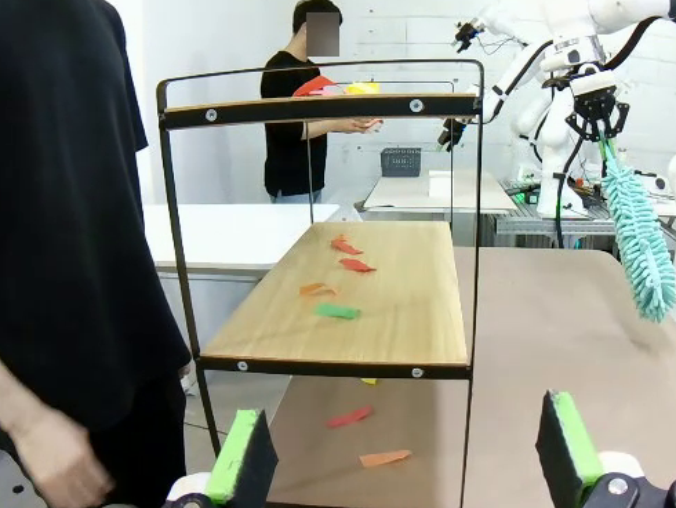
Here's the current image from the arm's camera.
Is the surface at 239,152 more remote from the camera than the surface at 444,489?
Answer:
Yes
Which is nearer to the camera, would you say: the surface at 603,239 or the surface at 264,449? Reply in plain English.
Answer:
Of the surface at 264,449 and the surface at 603,239, the one nearer the lens is the surface at 264,449.
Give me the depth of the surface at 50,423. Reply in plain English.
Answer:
The range from the camera to the surface at 50,423 is 0.445 meters.
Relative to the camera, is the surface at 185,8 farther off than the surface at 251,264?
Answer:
Yes
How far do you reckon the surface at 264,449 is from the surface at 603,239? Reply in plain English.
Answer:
Measured in 3D, the distance from the surface at 264,449 to the surface at 603,239 is 2.338 meters.
